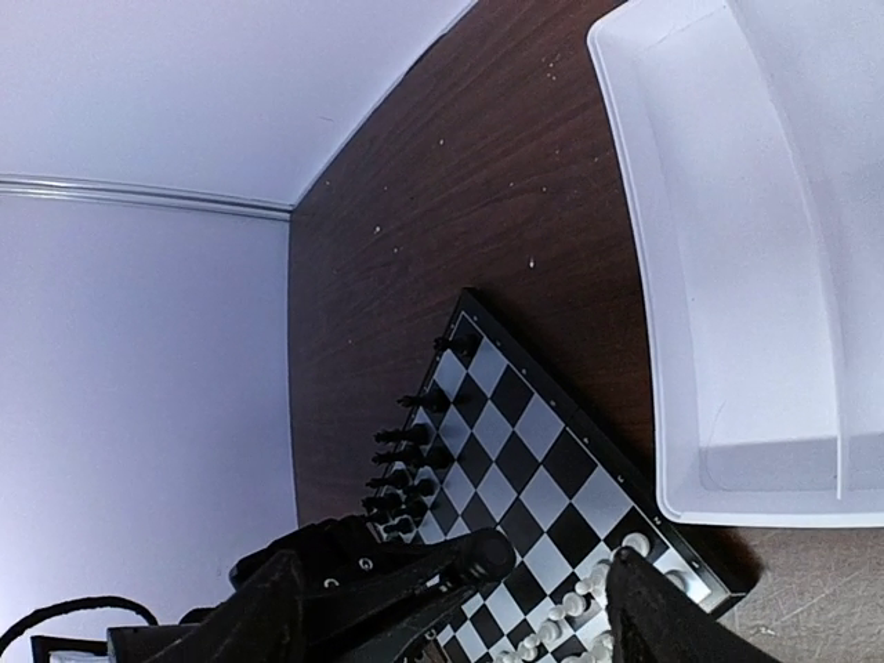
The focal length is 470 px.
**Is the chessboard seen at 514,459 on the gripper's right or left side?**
Right

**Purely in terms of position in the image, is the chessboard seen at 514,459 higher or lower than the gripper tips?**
Higher

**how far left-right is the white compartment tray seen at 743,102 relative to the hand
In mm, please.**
150mm right

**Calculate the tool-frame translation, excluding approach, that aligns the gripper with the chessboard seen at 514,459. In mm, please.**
41mm right, 114mm down

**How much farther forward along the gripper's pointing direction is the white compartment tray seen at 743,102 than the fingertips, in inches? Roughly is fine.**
6in

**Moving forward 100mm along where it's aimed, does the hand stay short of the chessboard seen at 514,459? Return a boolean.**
True

